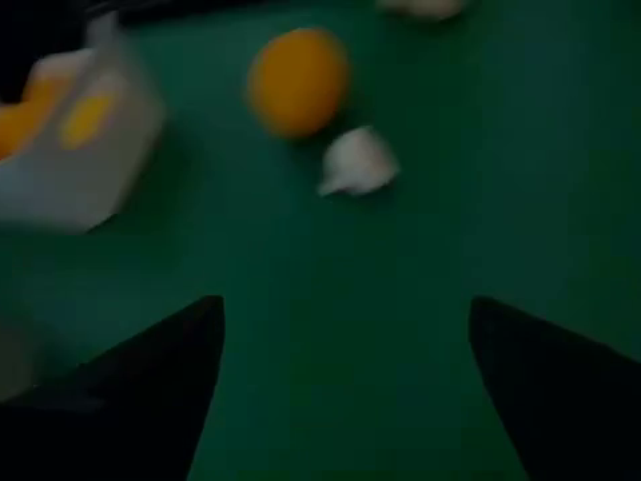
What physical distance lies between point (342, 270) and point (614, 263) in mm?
123

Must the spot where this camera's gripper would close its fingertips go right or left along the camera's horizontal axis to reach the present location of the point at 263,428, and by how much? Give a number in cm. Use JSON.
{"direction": "left", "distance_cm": 3.5}

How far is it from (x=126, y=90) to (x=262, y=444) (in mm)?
249

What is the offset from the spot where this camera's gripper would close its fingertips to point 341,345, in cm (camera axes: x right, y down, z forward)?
(0.1, 3.0, 9.9)

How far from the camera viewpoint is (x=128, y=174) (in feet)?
1.018

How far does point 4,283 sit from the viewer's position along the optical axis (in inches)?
12.33

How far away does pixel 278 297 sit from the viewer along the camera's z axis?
0.764 feet

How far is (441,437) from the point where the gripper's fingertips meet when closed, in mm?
98

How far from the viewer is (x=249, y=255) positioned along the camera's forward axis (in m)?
0.253

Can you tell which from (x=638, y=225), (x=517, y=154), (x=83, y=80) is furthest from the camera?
(x=83, y=80)

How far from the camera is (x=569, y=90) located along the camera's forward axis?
0.788 feet

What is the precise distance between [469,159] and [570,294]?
0.291ft

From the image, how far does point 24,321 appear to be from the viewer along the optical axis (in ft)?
0.942

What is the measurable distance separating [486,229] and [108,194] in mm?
244

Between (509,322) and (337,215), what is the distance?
6.42 inches

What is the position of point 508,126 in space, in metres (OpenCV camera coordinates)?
(0.104, -0.063, 0.241)

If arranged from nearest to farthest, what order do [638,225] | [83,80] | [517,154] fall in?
1. [638,225]
2. [517,154]
3. [83,80]

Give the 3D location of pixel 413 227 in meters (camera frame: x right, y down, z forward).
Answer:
(0.049, -0.007, 0.228)

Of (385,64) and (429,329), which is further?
(385,64)

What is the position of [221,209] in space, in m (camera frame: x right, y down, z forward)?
(-0.064, -0.020, 0.279)

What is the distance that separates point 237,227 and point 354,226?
75mm

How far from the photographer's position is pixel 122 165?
303mm

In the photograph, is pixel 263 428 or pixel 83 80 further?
pixel 83 80

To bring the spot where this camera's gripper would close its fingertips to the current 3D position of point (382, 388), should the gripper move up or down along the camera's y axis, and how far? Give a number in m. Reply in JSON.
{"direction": "down", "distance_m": 0.046}

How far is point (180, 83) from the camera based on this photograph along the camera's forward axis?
37.1 centimetres

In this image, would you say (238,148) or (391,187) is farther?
(238,148)

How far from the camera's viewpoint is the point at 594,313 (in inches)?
7.09
